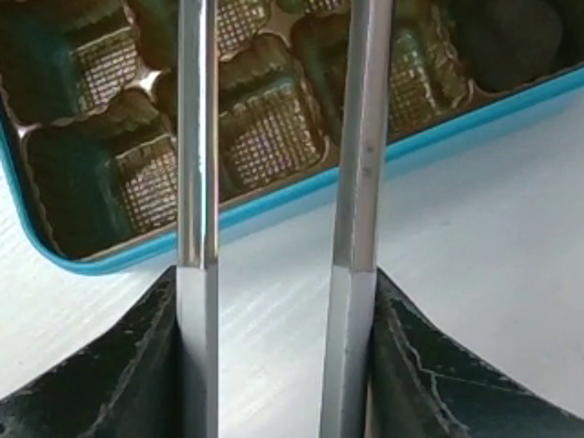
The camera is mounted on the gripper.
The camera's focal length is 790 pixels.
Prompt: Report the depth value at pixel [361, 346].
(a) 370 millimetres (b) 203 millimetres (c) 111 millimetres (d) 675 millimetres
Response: (c) 111 millimetres

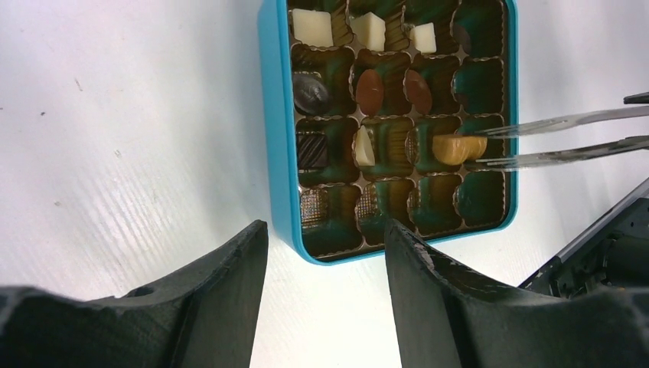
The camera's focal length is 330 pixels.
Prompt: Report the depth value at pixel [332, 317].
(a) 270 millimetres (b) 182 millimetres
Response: (a) 270 millimetres

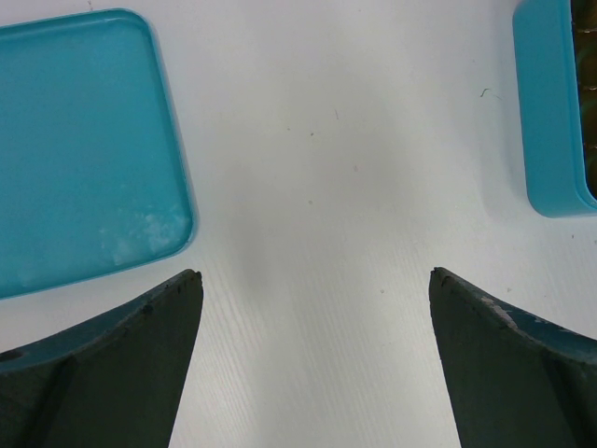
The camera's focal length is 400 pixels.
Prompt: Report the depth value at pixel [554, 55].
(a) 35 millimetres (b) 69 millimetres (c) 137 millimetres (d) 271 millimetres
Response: (d) 271 millimetres

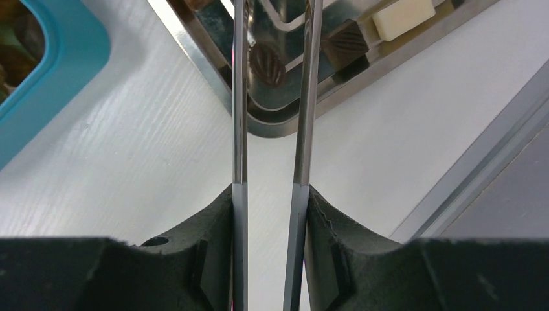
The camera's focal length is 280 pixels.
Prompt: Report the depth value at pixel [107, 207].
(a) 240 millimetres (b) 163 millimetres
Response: (a) 240 millimetres

